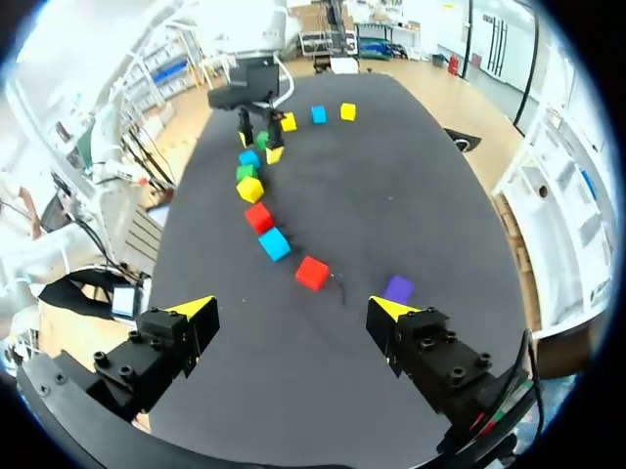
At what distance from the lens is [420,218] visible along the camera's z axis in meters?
0.295

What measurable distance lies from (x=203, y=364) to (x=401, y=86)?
2.977 feet

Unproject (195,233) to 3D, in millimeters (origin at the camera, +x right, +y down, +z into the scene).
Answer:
(-192, 10, 347)

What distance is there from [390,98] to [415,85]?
254.7 centimetres

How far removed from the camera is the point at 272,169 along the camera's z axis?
39.3cm

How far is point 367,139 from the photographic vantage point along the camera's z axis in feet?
1.322

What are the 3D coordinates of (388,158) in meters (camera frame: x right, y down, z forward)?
(0.177, -0.136, 0.367)

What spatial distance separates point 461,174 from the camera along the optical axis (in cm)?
32.5

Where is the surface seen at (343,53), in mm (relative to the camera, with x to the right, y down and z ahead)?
(560, -2214, 1880)

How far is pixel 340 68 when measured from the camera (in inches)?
76.63

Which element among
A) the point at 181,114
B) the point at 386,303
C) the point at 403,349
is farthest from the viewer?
the point at 181,114

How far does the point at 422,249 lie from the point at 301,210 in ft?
0.658

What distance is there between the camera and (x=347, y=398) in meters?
0.186

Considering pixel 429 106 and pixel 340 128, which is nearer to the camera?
pixel 340 128

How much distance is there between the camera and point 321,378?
206 mm

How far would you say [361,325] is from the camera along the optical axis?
23.4 centimetres

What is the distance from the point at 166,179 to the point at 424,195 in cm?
178.7

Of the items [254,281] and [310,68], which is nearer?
[254,281]

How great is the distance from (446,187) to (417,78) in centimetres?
321.6

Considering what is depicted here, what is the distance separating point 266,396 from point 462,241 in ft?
1.217

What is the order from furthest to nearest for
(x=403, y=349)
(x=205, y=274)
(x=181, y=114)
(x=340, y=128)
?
(x=181, y=114), (x=340, y=128), (x=205, y=274), (x=403, y=349)

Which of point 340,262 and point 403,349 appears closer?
point 403,349

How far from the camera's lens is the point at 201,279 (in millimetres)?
299
